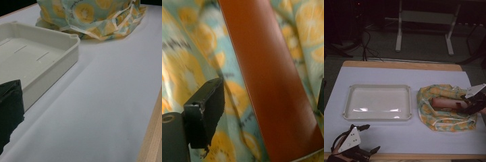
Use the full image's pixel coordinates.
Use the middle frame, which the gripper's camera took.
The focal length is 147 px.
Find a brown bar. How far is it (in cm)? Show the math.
Pixel: (272, 83)
Endpoints: (245, 84), (294, 66)
Size in the image = √((294 - 245)² + (84 - 66)²) = 52 px
Physical size ≈ 4.7 cm
Depth = focal length × physical size / size in the image = 147 × 4.7 / 52 = 13.3 cm
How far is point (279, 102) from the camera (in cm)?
12.6
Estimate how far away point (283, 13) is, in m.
0.189
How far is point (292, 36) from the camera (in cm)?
19.6
